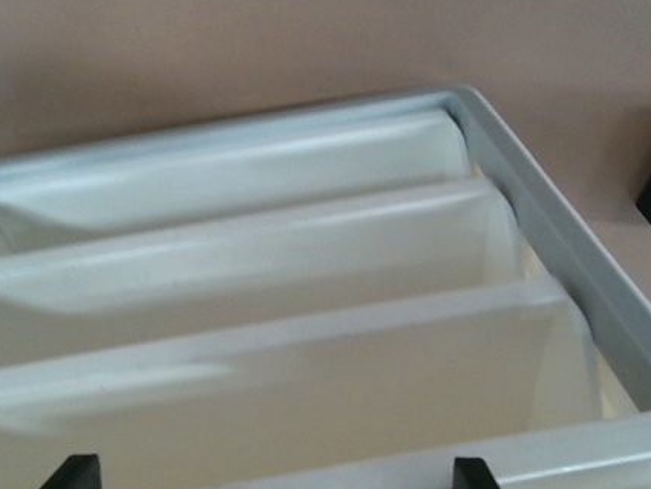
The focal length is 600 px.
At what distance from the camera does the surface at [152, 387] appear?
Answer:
20 centimeters
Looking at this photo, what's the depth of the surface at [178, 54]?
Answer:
30 centimeters
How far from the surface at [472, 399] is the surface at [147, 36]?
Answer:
22 centimeters
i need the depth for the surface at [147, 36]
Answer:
29 centimeters
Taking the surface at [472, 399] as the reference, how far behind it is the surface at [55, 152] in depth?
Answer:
9 centimeters
